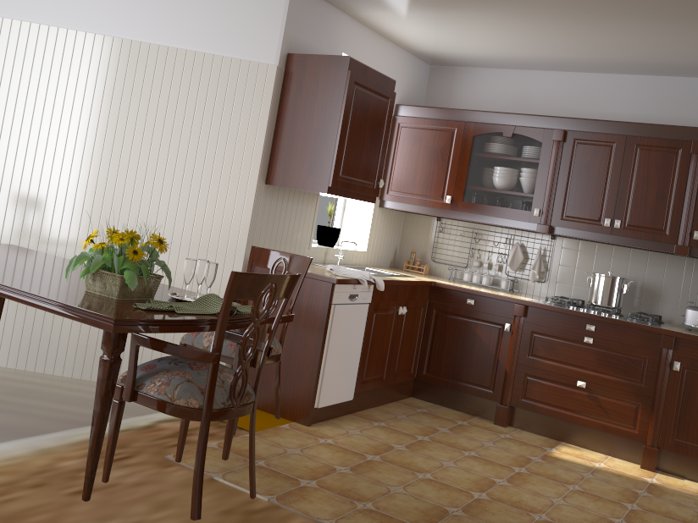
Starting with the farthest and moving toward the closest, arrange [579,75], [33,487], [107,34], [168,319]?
1. [579,75]
2. [107,34]
3. [33,487]
4. [168,319]

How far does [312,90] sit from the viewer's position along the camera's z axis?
4208 mm

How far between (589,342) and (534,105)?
184 cm

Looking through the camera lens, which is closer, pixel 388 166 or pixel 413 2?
pixel 413 2

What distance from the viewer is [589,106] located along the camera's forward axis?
5.18 meters

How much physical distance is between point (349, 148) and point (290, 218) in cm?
67

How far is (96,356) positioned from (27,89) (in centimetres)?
157

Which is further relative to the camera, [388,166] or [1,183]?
[388,166]

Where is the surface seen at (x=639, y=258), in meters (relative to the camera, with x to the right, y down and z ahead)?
(1.95, -0.02, 4.98)

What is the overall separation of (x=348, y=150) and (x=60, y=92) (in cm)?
167

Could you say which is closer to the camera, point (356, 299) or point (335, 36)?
point (356, 299)

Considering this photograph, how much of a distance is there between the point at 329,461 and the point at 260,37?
2.36 m

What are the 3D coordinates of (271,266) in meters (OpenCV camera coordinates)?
(-0.36, 0.02, 3.52)

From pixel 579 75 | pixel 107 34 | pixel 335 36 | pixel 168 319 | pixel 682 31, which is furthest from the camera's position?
pixel 579 75

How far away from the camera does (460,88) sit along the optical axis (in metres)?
5.69

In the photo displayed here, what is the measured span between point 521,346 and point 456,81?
2163mm

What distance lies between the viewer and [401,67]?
547 centimetres

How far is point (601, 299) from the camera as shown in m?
4.72

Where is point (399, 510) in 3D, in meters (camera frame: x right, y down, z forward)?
(0.21, 1.01, 3.15)

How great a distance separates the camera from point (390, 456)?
12.6 ft

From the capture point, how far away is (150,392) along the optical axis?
2370mm

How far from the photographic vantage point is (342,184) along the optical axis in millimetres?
4215

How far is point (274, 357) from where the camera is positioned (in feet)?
10.8
